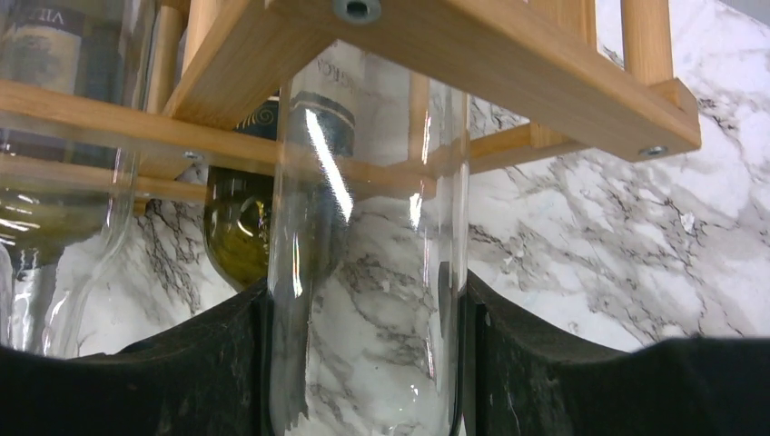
**Question:** Moving the rack at pixel [508, 49] toward the dark green wine bottle at pixel [239, 200]: is that a move to the left or to the right in this view?
**Answer:** Left.

**Question:** So if the arm pushes the gripper 0.09 m forward, do the fingertips end up past the dark green wine bottle at pixel [239, 200] or not? (yes/no)
**Answer:** Yes.

**Question:** Vertically in the frame, which direction is the rack at pixel [508, 49] from the dark green wine bottle at pixel [239, 200]: down or up?
**Answer:** Up.

**Question:** Thinking about the rack at pixel [508, 49], would the dark green wine bottle at pixel [239, 200] need to go farther away from the camera or closer to the camera to end up in the same spot?
**Answer:** Closer.

